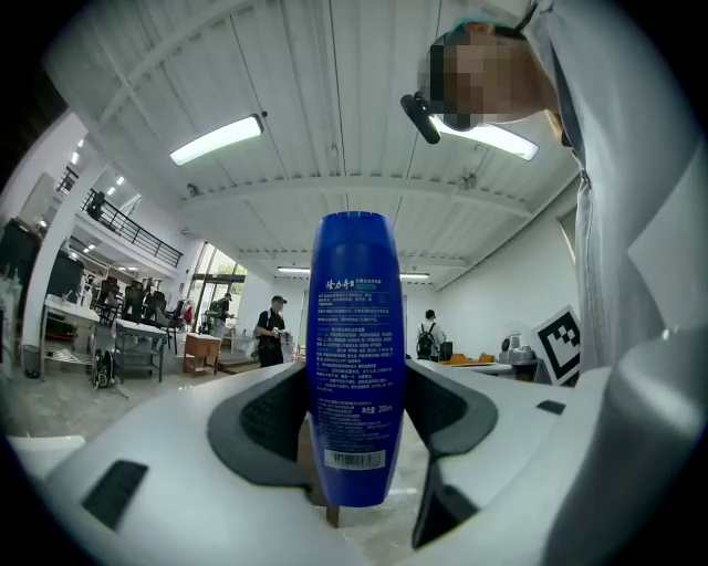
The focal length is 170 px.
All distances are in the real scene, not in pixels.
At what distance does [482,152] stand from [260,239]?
386.0cm

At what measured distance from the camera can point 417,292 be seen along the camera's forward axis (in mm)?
5169

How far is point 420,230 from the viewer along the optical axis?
264.6 centimetres

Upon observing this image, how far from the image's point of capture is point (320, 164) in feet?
5.233

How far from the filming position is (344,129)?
1.221 meters

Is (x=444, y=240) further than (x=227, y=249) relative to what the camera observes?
No

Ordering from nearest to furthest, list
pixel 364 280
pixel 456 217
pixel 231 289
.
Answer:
1. pixel 364 280
2. pixel 456 217
3. pixel 231 289

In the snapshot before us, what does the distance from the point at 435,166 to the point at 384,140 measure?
62.5cm

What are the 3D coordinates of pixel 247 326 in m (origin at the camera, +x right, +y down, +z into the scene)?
(-3.591, 1.479, 4.976)

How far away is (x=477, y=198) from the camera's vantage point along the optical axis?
64.42 inches

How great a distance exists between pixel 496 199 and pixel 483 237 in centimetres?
112.8

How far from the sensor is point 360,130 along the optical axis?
122.6cm

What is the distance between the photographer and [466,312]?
3.710 meters

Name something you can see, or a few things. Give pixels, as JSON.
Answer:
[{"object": "bottle", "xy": [354, 321]}]

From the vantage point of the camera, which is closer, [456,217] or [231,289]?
[456,217]

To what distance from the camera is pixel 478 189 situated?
1663mm

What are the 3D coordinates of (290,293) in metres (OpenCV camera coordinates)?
(-2.119, 0.355, 5.359)

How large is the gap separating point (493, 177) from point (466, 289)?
9.760 feet
